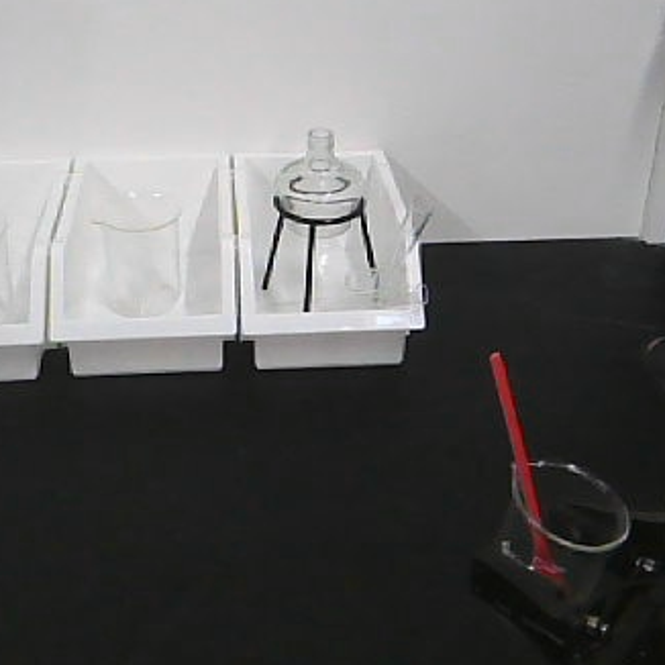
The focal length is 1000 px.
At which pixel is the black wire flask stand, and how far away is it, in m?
(309, 249), 1.038 m
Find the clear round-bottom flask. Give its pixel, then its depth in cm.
(317, 196), 89.8 cm
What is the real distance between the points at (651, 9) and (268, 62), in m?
0.384
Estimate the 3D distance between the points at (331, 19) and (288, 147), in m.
0.140
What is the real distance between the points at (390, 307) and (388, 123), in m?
0.242
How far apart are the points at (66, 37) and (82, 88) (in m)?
0.054
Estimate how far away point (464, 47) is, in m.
0.987
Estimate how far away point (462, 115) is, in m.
1.014
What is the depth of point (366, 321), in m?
0.839
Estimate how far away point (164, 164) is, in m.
1.011
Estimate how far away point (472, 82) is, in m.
1.001
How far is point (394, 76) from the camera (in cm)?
99.6
